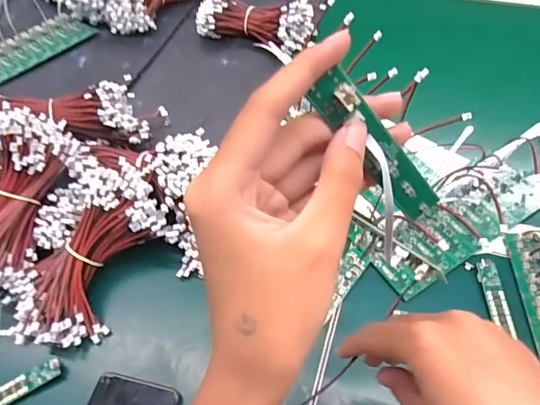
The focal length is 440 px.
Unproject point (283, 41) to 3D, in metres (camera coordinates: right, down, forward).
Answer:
(0.018, -0.211, 0.585)

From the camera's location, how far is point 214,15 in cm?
60.7

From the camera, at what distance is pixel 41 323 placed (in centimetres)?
37.7

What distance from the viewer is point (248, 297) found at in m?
0.16

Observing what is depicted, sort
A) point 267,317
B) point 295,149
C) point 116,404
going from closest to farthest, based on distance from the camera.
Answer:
point 267,317 < point 295,149 < point 116,404

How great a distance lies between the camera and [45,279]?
39.1 cm

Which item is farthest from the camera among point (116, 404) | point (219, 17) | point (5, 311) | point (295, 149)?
point (219, 17)

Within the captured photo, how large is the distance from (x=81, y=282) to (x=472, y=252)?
36.3cm

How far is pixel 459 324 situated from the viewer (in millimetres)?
197

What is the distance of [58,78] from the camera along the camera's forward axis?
57.7 cm

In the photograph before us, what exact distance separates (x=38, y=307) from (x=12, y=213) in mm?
94

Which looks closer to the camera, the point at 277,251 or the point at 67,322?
the point at 277,251

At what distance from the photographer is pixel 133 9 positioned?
61.8 centimetres

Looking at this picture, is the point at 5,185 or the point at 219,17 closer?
the point at 5,185

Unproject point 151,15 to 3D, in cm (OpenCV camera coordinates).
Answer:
(-16.7, -26.4, 63.6)

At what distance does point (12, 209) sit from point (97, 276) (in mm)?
98

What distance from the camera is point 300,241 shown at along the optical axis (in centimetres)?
16.0

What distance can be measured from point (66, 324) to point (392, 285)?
29.0cm

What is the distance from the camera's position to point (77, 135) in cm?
48.1

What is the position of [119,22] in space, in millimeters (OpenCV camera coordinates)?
(-208, -249, 625)

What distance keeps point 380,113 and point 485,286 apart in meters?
0.28

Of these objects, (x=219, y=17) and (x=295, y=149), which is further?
(x=219, y=17)

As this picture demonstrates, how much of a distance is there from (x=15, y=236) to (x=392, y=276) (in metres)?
0.35
